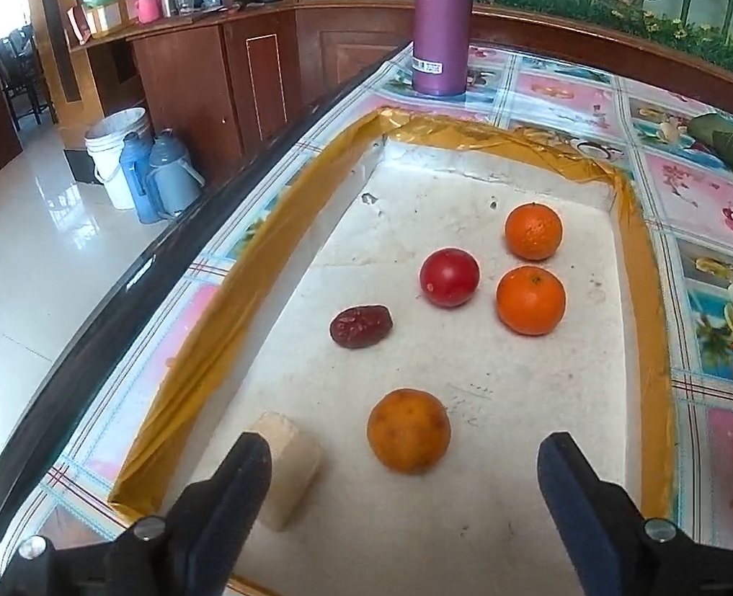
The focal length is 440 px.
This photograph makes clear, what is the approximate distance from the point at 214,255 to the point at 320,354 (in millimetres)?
107

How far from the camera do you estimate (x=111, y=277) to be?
1.436 meters

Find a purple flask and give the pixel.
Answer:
(442, 1)

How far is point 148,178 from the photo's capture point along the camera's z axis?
1.436m

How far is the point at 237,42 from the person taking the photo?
1212 mm

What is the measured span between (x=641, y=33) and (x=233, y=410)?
1.396 meters

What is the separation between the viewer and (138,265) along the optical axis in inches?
10.52

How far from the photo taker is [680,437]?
0.167m

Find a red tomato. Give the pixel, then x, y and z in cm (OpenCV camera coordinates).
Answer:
(450,276), at (4.1, -1.1, 21.6)

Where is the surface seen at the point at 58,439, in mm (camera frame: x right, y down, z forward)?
(-162, 69, 180)

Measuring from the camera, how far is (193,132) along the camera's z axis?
1.476m

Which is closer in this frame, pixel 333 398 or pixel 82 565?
pixel 82 565

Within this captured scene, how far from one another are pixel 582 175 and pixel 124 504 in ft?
1.052

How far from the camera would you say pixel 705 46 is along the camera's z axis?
86.7 centimetres

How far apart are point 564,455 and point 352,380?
11.9 centimetres

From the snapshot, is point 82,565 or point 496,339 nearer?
point 82,565

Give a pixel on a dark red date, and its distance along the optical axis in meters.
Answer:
(360, 325), 0.207 meters

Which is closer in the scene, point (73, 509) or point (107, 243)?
point (73, 509)

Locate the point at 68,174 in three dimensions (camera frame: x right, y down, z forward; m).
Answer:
(-1.767, -0.745, 2.110)

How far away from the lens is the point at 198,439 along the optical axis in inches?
6.74
